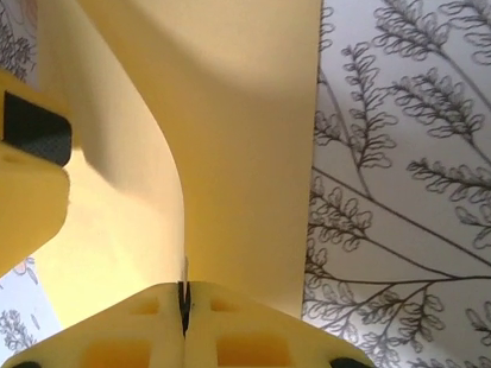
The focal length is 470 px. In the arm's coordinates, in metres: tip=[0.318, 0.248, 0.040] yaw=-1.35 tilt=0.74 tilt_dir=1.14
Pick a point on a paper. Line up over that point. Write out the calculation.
Paper: at (181, 35)
Spot straight below the gripper: (245, 272)
Error right in the picture ~ -0.015 m
Error up in the picture ~ 0.060 m
Picture right, in the arm's axes = (cos(yaw), sin(yaw)) = (cos(-1.35), sin(-1.35)) = (0.219, -0.976)
Picture up, in the arm's axes = (-sin(yaw), cos(yaw)) = (0.976, 0.219)
Move = error right * picture right + error up * picture up = -0.015 * (0.219, -0.976) + 0.060 * (0.976, 0.219) = (0.055, 0.028) m
Target = tip + move = (0.318, 0.248) + (0.055, 0.028) = (0.373, 0.276) m
Length of the move = sqrt(0.055**2 + 0.028**2) = 0.062 m
Lined up before the move (within 0.02 m)? 0.062 >= 0.02, so no
